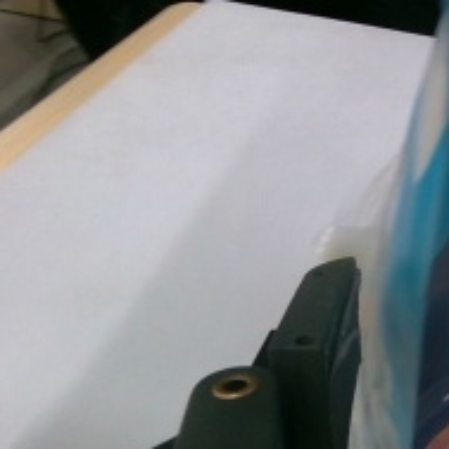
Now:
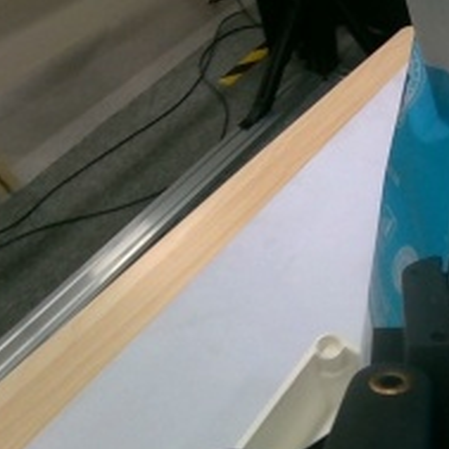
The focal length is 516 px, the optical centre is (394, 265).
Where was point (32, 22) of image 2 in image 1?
out of view
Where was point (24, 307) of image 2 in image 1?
out of view
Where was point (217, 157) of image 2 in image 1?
hidden
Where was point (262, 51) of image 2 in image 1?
hidden
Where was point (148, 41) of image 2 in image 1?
out of view
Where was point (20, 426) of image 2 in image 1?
out of view
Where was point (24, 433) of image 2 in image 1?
out of view
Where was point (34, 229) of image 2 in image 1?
out of view
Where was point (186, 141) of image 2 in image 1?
hidden
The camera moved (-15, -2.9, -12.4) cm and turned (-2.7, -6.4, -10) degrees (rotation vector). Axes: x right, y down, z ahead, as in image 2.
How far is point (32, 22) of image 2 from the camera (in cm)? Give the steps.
In image 1: out of view, so can't triangulate
Estimated depth: about 125.0 cm
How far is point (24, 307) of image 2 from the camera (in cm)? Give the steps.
In image 1: out of view, so can't triangulate
Estimated depth: about 117.0 cm
